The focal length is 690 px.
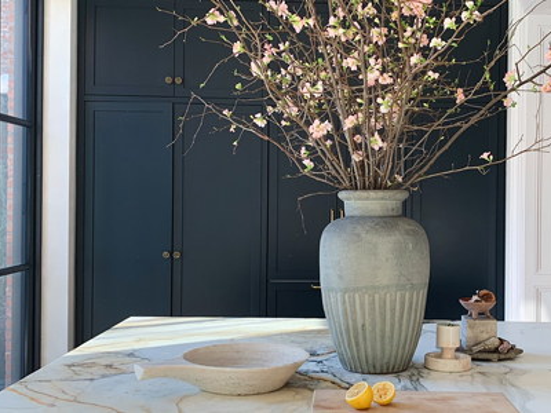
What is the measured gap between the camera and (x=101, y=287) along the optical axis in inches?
161

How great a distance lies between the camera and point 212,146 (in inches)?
158

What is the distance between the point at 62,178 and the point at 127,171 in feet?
1.12

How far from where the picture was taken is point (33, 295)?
13.0 feet

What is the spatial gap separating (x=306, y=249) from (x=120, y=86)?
1.39m

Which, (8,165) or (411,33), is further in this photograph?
(8,165)

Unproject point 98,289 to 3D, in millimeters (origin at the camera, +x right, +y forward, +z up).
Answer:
(-993, 4080, -472)

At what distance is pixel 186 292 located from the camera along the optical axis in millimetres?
4044

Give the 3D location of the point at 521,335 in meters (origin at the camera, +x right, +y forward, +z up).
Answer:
(0.63, 1.73, -0.33)

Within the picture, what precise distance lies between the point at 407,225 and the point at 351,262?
0.14 meters

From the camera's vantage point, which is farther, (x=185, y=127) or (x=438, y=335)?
(x=185, y=127)

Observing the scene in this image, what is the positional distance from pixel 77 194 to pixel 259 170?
1.03 meters

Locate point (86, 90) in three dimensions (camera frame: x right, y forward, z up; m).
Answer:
(-1.05, 4.05, 0.65)

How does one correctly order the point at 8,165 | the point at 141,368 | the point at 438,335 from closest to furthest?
the point at 141,368
the point at 438,335
the point at 8,165

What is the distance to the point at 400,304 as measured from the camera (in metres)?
1.33

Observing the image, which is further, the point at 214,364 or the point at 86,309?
the point at 86,309

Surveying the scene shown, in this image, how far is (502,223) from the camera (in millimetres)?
3836

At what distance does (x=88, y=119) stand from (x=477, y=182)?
7.30 feet

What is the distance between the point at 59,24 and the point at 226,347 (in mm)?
3042

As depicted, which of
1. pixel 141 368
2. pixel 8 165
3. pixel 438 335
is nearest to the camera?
pixel 141 368

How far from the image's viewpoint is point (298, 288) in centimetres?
397

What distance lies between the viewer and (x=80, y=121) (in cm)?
405

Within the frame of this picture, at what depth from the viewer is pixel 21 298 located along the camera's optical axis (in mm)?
3881
